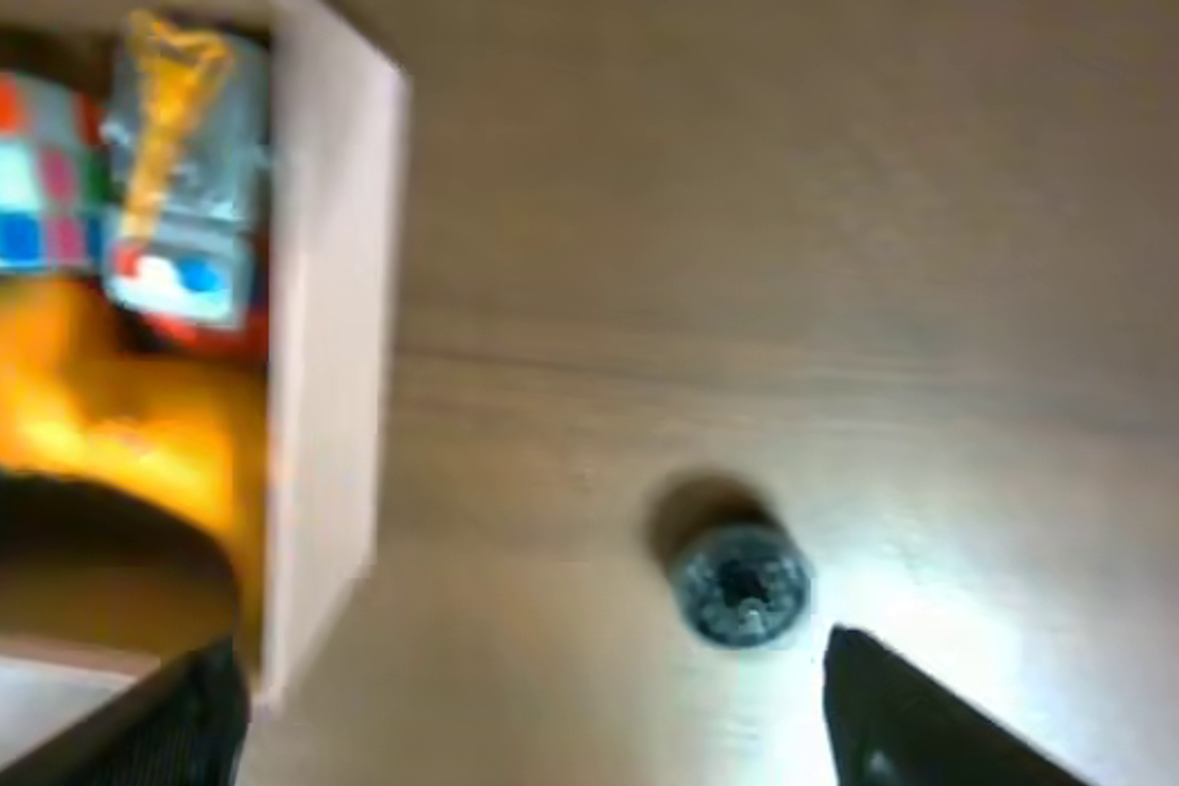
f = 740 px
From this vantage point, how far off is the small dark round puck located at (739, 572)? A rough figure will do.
~0.27m.
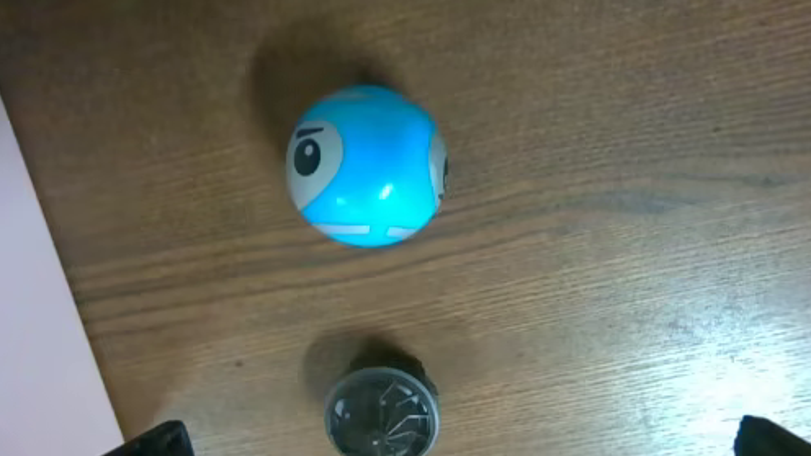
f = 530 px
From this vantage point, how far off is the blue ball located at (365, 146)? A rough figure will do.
~0.18m.
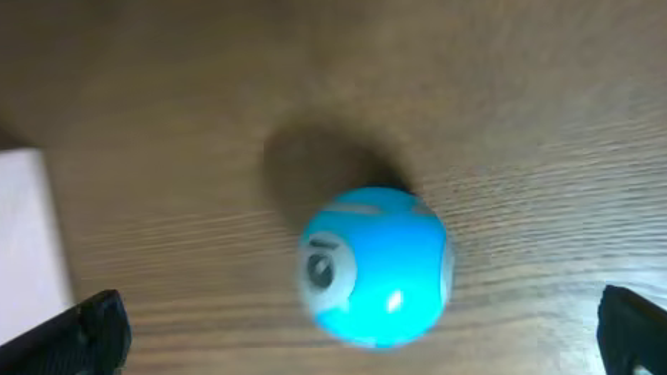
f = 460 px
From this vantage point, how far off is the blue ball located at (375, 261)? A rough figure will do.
~0.15m.
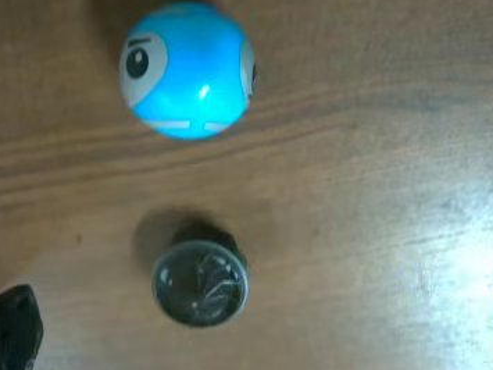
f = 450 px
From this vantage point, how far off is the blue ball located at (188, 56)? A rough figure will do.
~0.18m.
